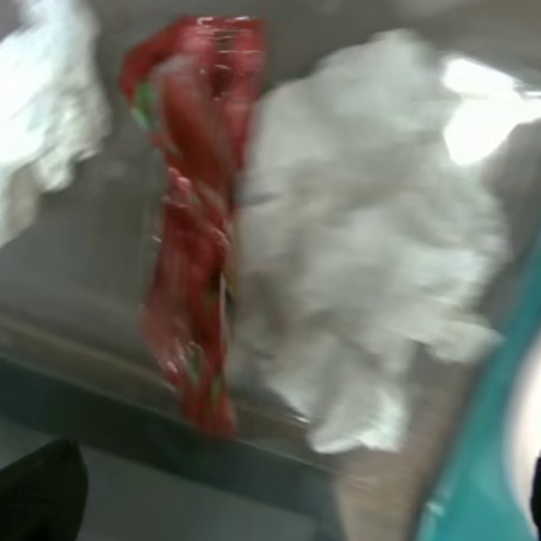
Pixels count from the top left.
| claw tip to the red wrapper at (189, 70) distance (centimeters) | 12.4 |
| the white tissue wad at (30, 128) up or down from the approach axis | up |
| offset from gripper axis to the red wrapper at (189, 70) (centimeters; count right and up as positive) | [-3.7, 6.3] |
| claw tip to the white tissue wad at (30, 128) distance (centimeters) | 14.0 |
